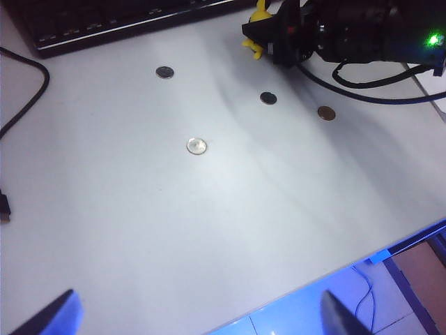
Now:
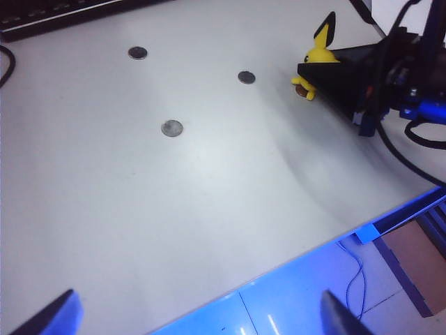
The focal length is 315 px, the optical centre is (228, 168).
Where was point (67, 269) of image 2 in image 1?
[95, 281]
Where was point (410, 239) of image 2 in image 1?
[421, 261]
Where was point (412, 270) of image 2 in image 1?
[422, 293]
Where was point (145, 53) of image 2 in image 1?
[172, 73]
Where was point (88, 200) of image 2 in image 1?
[116, 214]
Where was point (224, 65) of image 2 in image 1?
[246, 86]
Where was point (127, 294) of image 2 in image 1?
[152, 308]
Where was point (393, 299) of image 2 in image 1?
[403, 321]
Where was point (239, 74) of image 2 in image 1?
[261, 95]
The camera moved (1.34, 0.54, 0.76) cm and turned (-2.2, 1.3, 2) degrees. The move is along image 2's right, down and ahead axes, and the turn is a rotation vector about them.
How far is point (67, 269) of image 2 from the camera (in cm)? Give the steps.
Match in image 1: (95, 281)
Lens distortion: small
Corrected for the turn = (95, 281) rotated by (2.2, -1.3, -2) degrees = (92, 273)
Shift in x = 92 - 67 = 25 px
Pixels from centre = 92 - 228 = -136 px
Depth = (focal length * move right - pixels from centre * move ahead) / shift = (315 * 1.34 - (-136) * 0.76) / 25 = (422.1 - (-103.36)) / 25 = 525.46 / 25 = 21.0 cm
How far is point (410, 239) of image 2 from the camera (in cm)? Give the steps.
Match in image 1: (421, 261)
Lens distortion: small
Corrected for the turn = (421, 261) rotated by (2.2, -1.3, -2) degrees = (412, 240)
Shift in x = 412 - 410 = 2 px, too small to triangulate
Depth: about 109.7 cm
